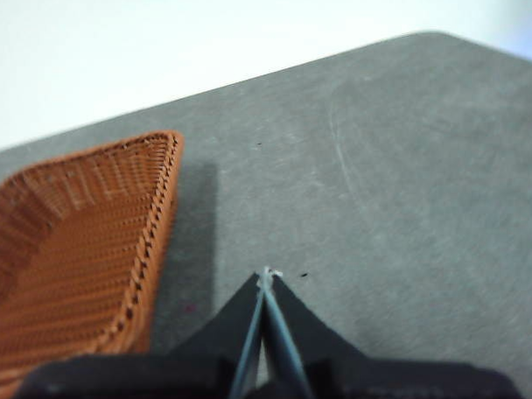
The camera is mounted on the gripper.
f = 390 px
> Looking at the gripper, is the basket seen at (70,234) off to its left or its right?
Left
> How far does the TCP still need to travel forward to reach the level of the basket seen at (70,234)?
243 millimeters
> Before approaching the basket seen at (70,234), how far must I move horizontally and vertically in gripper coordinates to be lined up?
Left 197 millimeters; down 97 millimeters
